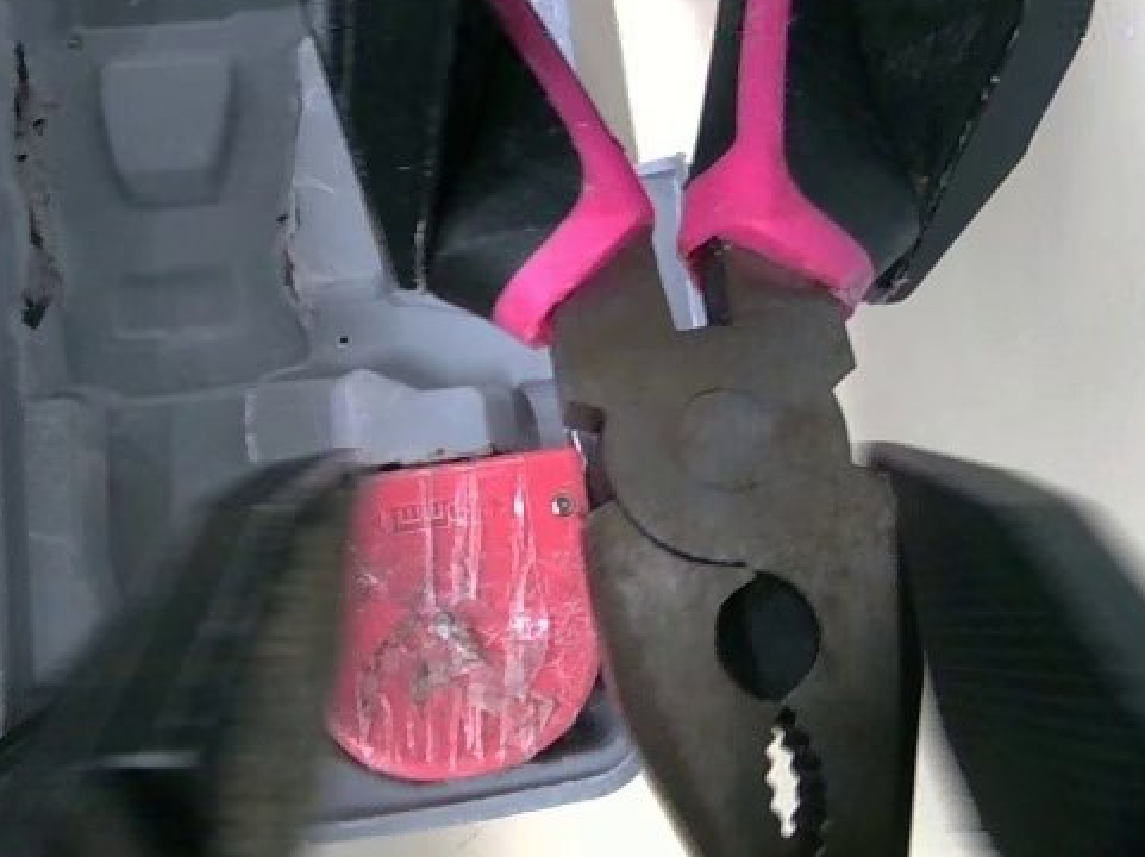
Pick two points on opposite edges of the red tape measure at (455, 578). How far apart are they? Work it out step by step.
Actual size ≈ 6.0 cm
Edge pixels: (446, 462), (471, 778)
Size in the image = √((471 − 446)² + (778 − 462)²) = 317 px
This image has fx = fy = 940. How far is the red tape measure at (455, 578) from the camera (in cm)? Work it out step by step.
Depth = focal length × actual size ÷ size in the image = 940 × 6.0 ÷ 317 = 17.8 cm
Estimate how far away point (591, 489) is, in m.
0.087
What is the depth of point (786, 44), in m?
0.085
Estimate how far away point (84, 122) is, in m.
0.189
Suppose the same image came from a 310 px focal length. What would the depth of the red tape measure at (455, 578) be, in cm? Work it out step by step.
Depth = focal length × actual size ÷ size in the image = 310 × 6.0 ÷ 317 = 5.9 cm
